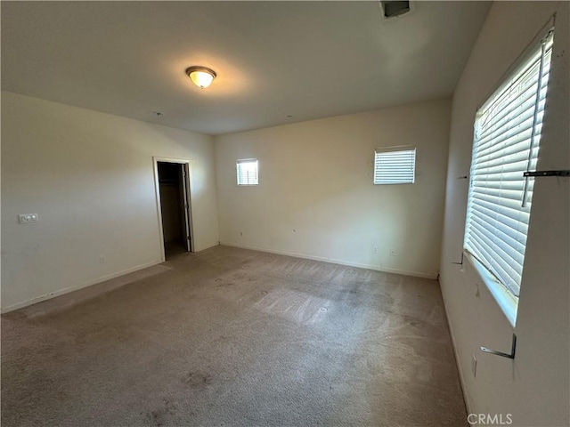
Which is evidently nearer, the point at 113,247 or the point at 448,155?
the point at 448,155

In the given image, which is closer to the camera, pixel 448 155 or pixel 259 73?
pixel 259 73

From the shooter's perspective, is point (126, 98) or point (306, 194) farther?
point (306, 194)

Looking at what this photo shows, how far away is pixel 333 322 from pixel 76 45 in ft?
11.3

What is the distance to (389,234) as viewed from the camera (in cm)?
376

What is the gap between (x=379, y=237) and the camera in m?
3.84

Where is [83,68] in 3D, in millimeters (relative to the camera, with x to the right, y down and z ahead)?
(-1962, -1408, 2229)

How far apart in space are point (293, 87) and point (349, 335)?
9.29 ft

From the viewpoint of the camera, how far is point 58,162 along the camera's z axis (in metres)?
3.13

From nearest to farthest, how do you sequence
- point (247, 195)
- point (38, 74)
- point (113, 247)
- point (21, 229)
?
point (38, 74), point (21, 229), point (113, 247), point (247, 195)

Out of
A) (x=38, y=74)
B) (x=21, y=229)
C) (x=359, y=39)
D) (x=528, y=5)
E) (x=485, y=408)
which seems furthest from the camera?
(x=21, y=229)

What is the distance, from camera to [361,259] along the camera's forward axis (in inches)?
159

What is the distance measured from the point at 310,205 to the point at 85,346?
358 centimetres

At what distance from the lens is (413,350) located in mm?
2061

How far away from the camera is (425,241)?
353cm

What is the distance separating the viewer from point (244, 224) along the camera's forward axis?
5379 millimetres

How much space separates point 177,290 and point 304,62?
10.8 ft

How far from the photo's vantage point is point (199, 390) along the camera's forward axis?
1.70 m

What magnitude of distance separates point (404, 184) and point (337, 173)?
42.5 inches

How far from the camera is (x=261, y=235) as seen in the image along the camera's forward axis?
5.16 m

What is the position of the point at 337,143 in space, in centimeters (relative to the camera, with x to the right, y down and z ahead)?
(91, -123, 402)

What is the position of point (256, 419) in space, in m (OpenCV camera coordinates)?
(-0.19, 1.33, 1.48)

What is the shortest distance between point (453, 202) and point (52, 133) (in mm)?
5112
